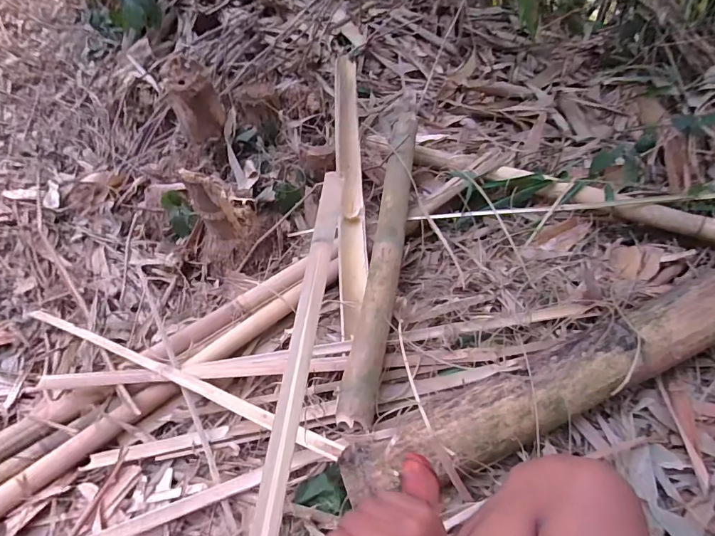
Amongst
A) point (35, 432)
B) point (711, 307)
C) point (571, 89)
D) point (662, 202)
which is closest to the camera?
point (711, 307)

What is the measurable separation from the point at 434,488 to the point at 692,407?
54.6cm

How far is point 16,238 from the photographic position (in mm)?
1266

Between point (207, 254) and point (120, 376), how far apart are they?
14.20 inches

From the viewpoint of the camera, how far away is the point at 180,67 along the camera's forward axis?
1.145m

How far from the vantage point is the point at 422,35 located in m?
1.422

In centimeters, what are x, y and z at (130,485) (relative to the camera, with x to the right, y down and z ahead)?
(-38.5, 37.3, 72.2)

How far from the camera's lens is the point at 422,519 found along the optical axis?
309 millimetres

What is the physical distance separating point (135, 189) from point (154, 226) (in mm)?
245

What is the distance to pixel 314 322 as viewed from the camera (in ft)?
1.172

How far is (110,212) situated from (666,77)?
1.781 metres

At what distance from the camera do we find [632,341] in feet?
2.095

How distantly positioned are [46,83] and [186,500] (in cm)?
233.9

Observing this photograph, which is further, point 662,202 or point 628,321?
point 662,202

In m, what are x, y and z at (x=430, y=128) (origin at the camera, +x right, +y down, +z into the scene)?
(0.222, -0.413, 1.246)

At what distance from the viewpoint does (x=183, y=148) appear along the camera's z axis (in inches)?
49.03

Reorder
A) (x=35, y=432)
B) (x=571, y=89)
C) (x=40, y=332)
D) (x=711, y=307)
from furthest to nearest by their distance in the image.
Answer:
(x=571, y=89), (x=40, y=332), (x=35, y=432), (x=711, y=307)

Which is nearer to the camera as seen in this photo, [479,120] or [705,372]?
[705,372]

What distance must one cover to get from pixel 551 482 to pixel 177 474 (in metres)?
0.624

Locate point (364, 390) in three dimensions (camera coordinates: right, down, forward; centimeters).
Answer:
(1.4, 21.0, 70.4)

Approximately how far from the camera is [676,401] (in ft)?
2.130

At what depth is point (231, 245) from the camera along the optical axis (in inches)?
41.04

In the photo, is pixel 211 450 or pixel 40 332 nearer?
pixel 211 450
